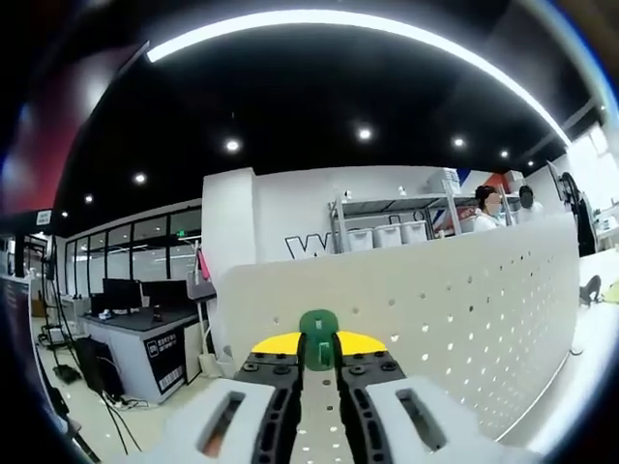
The green hook at (x=317, y=333) appears at a camera distance of 0.12 metres.
In camera coordinates, pixel (x=341, y=148) has a depth of 2.89 metres.
Along the camera's viewing axis, pixel (x=175, y=383) is 1.24 metres out.
Seen from the camera, pixel (x=349, y=368) lies at a depth of 0.06 metres.
Of pixel (x=280, y=240) and pixel (x=233, y=368), nearest the camera position is pixel (x=233, y=368).
